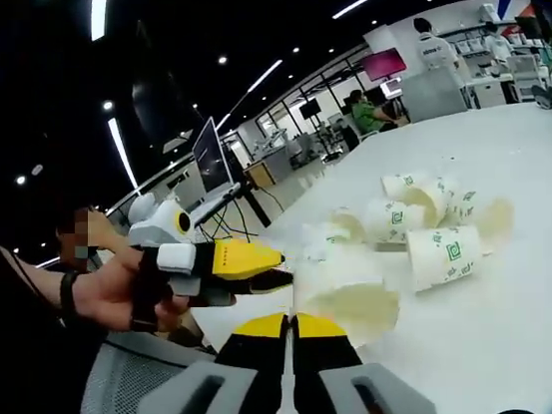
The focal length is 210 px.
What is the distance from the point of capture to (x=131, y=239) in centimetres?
18.6

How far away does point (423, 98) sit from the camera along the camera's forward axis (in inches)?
41.31

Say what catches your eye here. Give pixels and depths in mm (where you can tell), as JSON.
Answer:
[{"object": "monitor", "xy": [210, 161], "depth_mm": 733}, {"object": "white table", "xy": [526, 325]}]

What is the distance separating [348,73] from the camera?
158.91 inches

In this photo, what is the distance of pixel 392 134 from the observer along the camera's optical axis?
34.44 inches

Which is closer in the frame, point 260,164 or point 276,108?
point 260,164

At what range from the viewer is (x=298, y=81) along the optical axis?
4.82 meters

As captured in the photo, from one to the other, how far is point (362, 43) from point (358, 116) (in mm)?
3163

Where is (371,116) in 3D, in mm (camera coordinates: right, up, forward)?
(1041, 1011, 1984)

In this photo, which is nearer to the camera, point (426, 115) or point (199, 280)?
point (199, 280)

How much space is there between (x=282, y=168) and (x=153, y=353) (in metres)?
5.00

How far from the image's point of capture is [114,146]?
3.39 meters

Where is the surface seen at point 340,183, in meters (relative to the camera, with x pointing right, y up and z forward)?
(0.212, 0.079, 0.662)

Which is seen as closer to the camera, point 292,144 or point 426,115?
point 426,115

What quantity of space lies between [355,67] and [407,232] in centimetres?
518.5

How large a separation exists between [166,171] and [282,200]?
4.13 meters

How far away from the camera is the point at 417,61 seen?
8.424ft

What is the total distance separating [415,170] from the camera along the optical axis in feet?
1.45
